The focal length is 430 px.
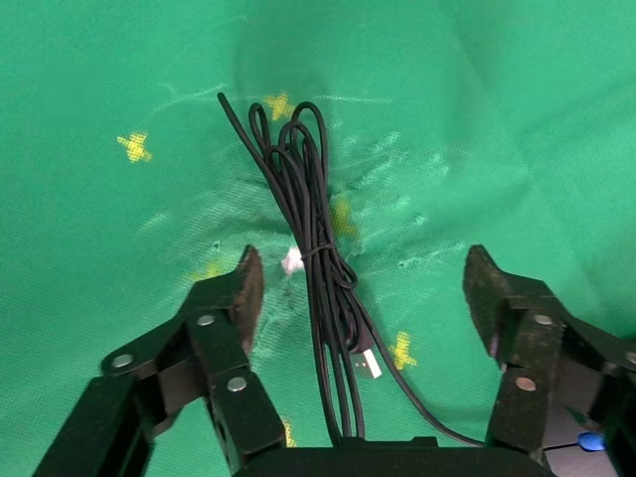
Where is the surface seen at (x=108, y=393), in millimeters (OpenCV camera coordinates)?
(-43, 32, 90)

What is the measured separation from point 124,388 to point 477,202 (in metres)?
0.19

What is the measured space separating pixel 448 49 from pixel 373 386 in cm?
18.0

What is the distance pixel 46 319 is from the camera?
194 millimetres

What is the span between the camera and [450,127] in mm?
225

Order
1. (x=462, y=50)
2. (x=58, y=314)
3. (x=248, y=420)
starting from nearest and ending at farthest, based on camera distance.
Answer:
1. (x=248, y=420)
2. (x=58, y=314)
3. (x=462, y=50)

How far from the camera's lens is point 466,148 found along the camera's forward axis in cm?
22.7

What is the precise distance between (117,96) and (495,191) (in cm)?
19.5

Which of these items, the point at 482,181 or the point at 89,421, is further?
the point at 482,181

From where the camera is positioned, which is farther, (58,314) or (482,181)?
(482,181)

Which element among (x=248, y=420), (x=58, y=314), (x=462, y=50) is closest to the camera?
(x=248, y=420)

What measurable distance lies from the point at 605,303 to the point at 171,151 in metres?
0.24

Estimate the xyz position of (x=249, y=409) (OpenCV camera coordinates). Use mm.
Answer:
(-13, 33, 82)

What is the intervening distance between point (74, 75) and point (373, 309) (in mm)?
182

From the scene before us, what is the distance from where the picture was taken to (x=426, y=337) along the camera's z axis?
0.23 meters

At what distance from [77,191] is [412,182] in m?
0.16

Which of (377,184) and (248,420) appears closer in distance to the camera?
(248,420)

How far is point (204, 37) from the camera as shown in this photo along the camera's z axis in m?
0.21

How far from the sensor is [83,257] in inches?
7.72

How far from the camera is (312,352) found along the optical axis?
0.22 meters

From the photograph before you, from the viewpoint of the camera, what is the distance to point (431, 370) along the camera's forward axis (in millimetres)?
228

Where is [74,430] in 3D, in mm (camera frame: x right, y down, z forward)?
(-45, 36, 81)

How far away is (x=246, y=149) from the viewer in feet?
0.67
